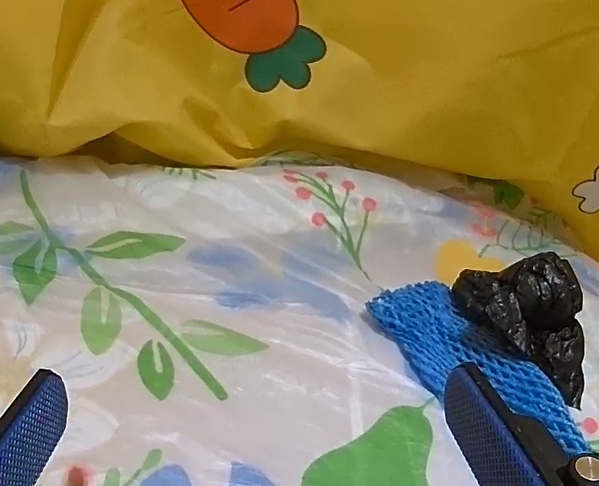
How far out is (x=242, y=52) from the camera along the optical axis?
1.127 feet

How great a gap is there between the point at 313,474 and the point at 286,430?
2.4 cm

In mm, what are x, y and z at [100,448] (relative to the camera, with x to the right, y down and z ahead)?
(-77, 82, 161)

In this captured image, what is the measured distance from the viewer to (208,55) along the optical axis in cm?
33.6

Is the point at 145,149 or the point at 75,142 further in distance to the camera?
the point at 145,149

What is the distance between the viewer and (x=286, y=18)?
0.331 meters

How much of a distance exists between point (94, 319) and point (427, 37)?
0.921 feet

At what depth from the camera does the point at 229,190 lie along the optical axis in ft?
1.059

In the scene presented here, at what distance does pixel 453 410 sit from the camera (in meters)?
0.108

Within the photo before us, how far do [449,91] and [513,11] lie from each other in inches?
3.08

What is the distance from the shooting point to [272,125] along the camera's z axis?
1.203 feet

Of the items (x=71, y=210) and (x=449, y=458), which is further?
(x=71, y=210)

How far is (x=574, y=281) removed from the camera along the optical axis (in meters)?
0.255

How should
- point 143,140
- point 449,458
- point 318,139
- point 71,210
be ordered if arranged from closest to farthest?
point 449,458, point 71,210, point 143,140, point 318,139

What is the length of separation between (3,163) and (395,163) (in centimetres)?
31.2

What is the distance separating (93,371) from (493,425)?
0.562 feet

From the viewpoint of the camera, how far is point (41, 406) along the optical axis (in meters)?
0.090

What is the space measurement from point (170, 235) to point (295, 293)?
8.4cm

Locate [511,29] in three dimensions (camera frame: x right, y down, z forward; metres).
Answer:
(0.149, -0.145, 0.274)

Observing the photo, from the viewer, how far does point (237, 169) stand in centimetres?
34.8

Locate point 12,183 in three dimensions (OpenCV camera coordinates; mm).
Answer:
(-196, -42, 276)

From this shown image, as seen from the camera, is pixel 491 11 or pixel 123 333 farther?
pixel 491 11

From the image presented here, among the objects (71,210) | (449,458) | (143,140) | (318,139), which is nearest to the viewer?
(449,458)
